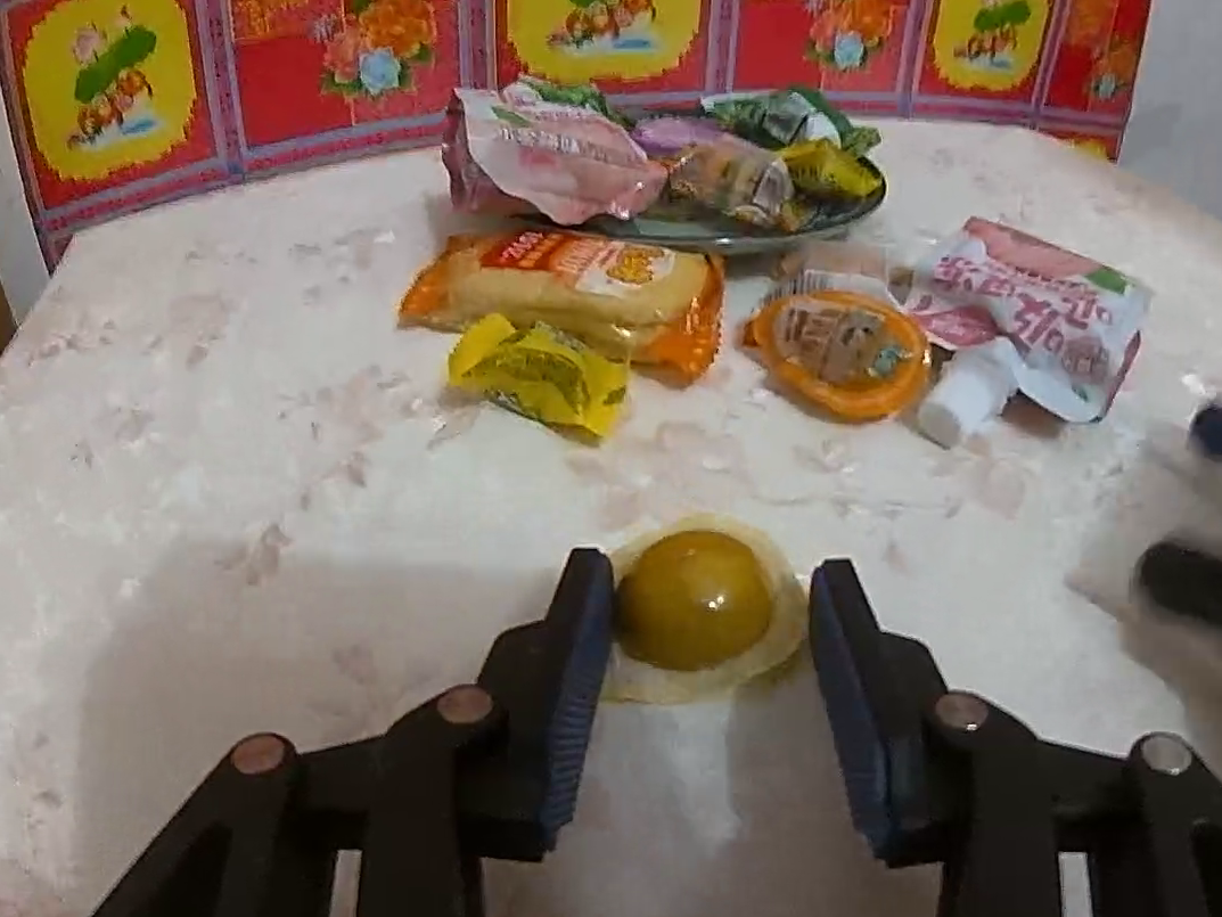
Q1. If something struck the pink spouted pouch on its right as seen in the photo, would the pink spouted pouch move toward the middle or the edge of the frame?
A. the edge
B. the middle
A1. B

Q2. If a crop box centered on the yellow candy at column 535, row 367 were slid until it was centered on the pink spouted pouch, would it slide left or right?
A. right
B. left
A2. A

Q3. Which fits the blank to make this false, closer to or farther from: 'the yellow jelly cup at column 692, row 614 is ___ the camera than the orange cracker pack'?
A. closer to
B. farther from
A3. B

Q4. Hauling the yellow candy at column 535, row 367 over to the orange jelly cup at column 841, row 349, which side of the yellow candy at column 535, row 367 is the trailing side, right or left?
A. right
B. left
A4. B

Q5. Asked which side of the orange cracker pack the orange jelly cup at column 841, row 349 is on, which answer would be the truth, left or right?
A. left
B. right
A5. B

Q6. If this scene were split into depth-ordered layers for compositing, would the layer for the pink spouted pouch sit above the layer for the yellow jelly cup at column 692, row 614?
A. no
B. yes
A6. A

